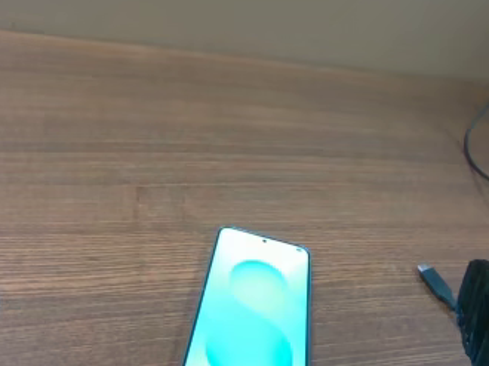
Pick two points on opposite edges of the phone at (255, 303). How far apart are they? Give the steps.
Real size ≈ 7.0 cm
Opposite edges: (200, 302), (309, 304)
Apparent size = √((309 − 200)² + (304 − 302)²) = 109 px
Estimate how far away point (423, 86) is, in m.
0.724
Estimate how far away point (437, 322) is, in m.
0.327
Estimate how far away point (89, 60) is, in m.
0.551
